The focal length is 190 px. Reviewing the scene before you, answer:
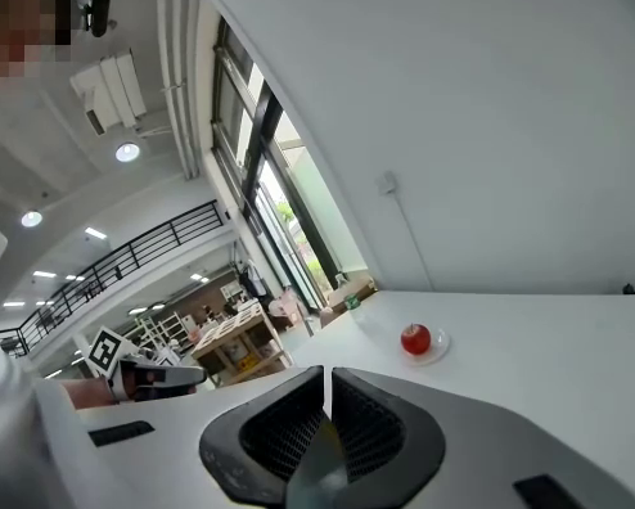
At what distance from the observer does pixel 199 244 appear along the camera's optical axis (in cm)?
454.1

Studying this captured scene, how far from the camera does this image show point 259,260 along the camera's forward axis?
4150 mm

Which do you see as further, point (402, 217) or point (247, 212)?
point (247, 212)

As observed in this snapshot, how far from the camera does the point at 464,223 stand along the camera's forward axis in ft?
1.874

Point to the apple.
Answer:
[415, 341]

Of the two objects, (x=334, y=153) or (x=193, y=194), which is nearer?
(x=334, y=153)

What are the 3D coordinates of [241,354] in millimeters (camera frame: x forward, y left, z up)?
(1127, 503, -636)

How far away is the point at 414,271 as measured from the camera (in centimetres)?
84.7

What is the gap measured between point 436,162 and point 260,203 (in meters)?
2.941

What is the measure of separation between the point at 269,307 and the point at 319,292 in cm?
130.4

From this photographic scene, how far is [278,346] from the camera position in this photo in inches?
49.03

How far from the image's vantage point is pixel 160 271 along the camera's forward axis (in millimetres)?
4088

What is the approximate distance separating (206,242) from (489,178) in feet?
17.456

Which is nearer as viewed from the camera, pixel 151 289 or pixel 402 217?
pixel 402 217

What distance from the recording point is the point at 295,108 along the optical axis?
101.9 cm

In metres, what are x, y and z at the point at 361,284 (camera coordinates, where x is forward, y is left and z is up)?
(1.095, -0.256, -0.174)

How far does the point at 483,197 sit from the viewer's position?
48.3 cm

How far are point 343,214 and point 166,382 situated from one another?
101.8 cm
